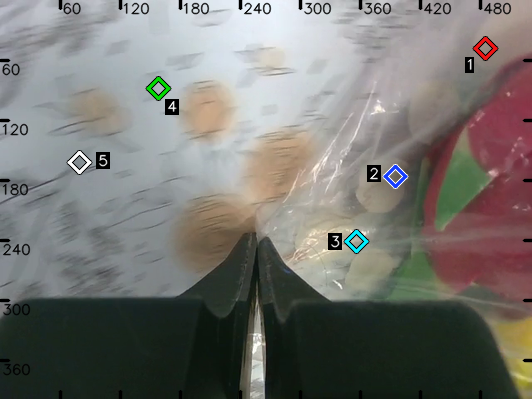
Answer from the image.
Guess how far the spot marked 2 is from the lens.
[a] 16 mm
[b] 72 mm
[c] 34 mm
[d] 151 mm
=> d
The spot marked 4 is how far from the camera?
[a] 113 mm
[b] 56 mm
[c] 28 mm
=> a
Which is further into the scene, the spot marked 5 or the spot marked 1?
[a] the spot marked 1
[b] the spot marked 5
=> a
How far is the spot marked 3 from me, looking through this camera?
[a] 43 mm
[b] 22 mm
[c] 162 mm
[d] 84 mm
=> c
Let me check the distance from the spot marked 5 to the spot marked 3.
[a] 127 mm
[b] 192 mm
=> a
